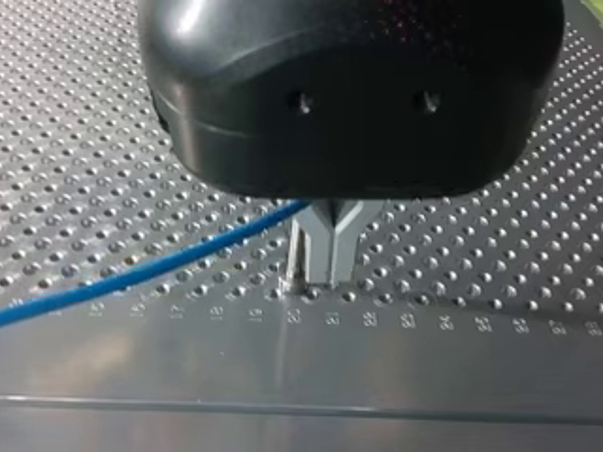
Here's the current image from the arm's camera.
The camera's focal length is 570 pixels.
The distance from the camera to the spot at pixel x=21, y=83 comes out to 44.7 cm.
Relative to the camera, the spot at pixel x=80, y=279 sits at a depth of 29.9 cm.
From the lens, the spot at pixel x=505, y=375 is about 27.8 cm away.
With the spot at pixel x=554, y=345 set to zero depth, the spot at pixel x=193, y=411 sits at -4.8 cm.
